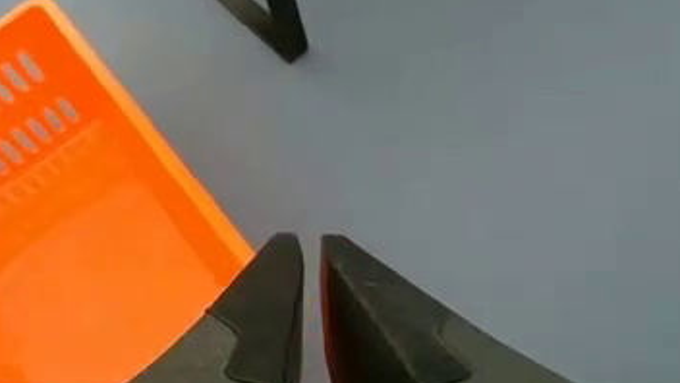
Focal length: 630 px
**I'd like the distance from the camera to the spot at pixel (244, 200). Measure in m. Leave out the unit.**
0.226

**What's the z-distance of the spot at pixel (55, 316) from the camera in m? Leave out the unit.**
0.212

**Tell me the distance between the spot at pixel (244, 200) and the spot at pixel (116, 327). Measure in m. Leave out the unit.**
0.063

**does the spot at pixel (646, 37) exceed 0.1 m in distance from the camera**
Yes

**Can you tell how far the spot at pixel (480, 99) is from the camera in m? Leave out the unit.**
0.231

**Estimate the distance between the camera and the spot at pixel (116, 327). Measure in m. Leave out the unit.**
0.207

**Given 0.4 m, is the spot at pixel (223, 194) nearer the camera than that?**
Yes

